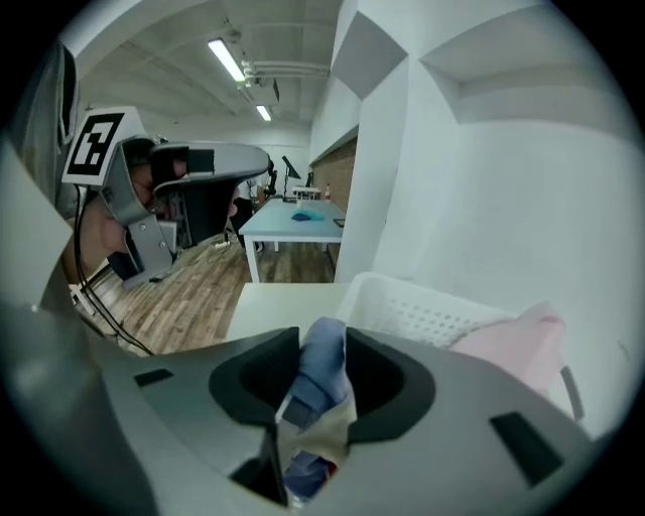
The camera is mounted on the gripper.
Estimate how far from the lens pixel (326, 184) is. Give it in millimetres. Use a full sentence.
The distance between the lens and pixel (326, 184) is 2368 mm.

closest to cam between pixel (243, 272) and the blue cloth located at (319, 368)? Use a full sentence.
Of pixel (243, 272) and the blue cloth located at (319, 368), the camera is closer to the blue cloth located at (319, 368).

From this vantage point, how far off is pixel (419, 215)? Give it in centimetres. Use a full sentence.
From the lens, pixel (419, 215) is about 40.1 cm away.

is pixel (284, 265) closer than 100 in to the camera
Yes.

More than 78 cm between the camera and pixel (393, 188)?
No.

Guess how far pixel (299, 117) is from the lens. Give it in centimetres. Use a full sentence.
From where the picture was taken, pixel (299, 117) is about 361.5 cm away.

